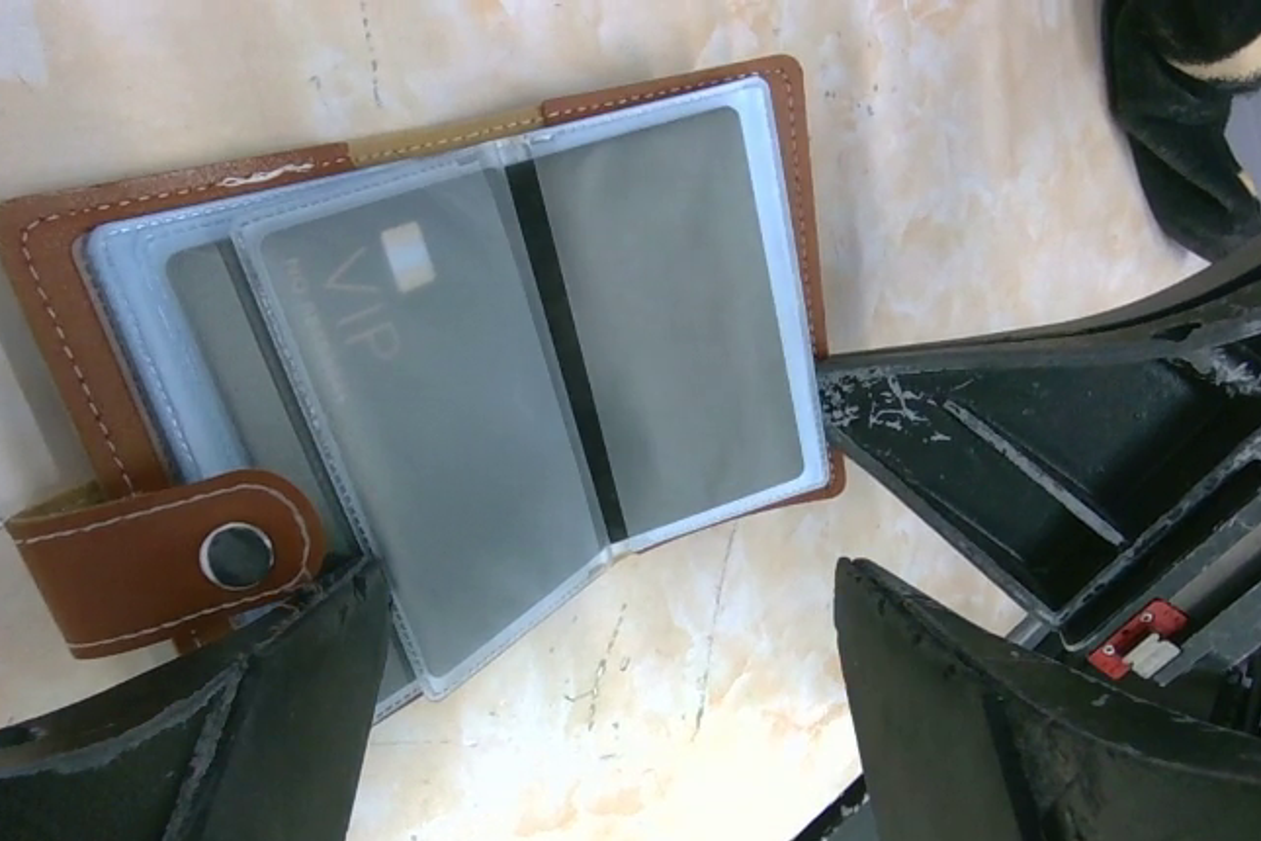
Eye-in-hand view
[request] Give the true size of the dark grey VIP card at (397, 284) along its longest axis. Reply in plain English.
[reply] 86 millimeters.
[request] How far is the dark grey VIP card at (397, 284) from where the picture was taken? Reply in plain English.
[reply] 149 millimeters.
